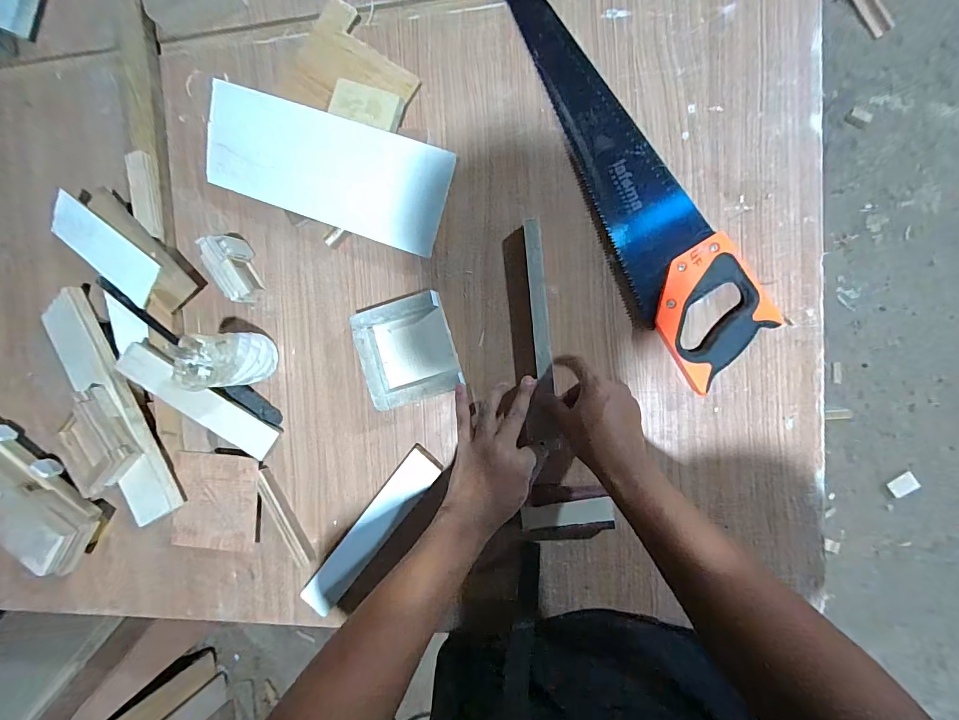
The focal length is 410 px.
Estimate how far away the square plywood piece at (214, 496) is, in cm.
54.9
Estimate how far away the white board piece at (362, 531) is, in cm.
53.5
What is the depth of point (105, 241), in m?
0.534
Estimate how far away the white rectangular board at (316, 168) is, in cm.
49.5
